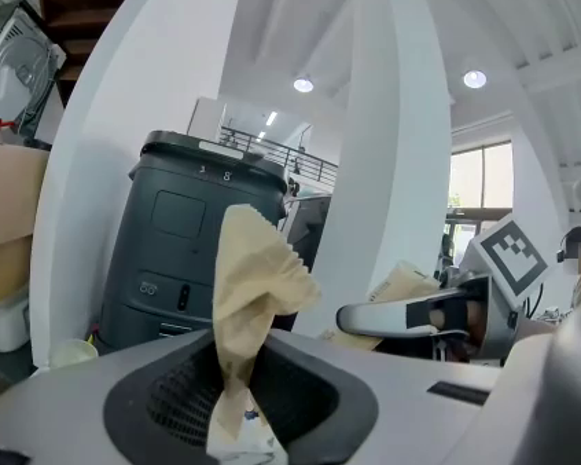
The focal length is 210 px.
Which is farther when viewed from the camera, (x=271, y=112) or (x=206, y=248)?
(x=271, y=112)

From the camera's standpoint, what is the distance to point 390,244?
1.398 feet

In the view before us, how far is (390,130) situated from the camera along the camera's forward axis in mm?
445

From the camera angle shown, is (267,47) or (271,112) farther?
(271,112)

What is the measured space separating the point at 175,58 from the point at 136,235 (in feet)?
3.355

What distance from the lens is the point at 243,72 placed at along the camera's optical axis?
14.507 ft

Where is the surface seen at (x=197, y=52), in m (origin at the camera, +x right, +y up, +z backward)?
(-0.602, 1.345, -1.122)

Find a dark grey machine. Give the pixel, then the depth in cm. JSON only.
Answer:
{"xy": [192, 245], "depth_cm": 56.9}

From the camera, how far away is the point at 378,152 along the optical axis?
0.477m

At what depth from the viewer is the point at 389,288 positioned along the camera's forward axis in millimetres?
202

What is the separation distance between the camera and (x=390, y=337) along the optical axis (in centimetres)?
16.5

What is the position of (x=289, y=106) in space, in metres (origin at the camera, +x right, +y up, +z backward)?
(0.104, 3.366, -5.141)

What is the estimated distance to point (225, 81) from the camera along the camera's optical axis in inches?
171.91

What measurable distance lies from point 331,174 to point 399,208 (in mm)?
6357

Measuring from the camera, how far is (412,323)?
0.511 ft

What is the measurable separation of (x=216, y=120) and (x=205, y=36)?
75.2cm

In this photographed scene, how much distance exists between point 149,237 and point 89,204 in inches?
10.77

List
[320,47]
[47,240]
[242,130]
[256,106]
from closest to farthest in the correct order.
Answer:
[47,240], [320,47], [256,106], [242,130]
